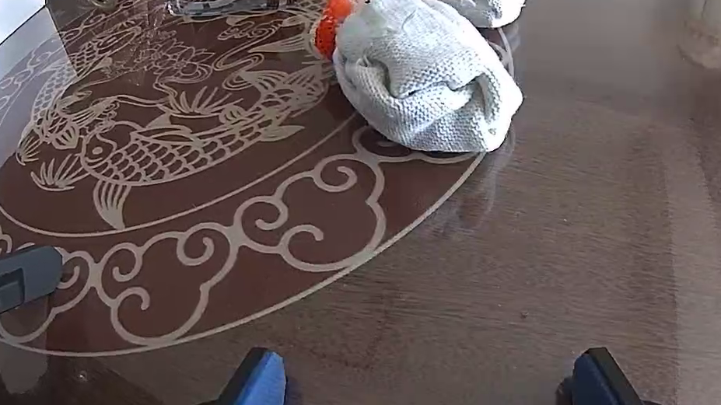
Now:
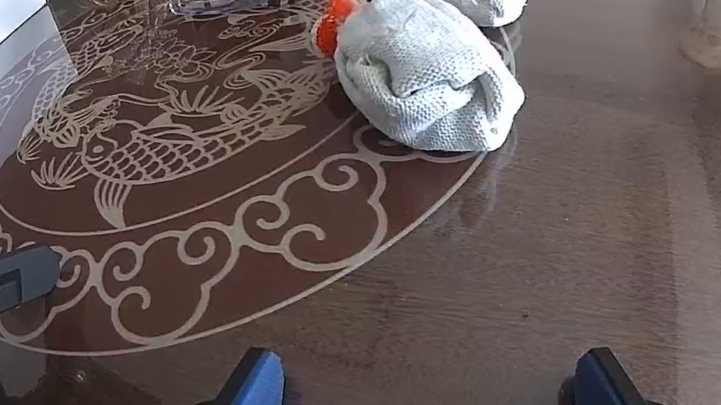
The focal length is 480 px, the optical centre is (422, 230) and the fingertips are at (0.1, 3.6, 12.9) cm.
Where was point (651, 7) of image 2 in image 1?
[649, 8]
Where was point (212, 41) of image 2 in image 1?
[211, 42]
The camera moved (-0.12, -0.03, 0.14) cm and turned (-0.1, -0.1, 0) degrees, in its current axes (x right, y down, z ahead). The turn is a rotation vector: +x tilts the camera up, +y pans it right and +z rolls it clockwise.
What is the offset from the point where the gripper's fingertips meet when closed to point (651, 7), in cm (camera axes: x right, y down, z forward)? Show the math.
Match in image 1: (649, 8)
Lens distortion: too large to triangulate
Depth ≈ 25.9 cm
Right of the camera ≈ 14.7 cm
Down from the camera ≈ -14.3 cm
From the fingertips = (right, down, depth) - fingertips = (14.7, -14.3, 25.9) - (0.1, 3.6, 12.9) = (14.6, -17.9, 13.0) cm
Would the fingertips close on that exact spot? no
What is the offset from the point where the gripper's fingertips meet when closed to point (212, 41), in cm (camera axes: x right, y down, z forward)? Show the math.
Match in image 1: (211, 42)
Lens distortion: too large to triangulate
Depth ≈ 23.3 cm
Right of the camera ≈ -11.6 cm
Down from the camera ≈ -10.5 cm
From the fingertips = (right, down, depth) - fingertips = (-11.6, -10.5, 23.3) - (0.1, 3.6, 12.9) = (-11.7, -14.1, 10.4) cm
Would the fingertips close on that exact spot? no
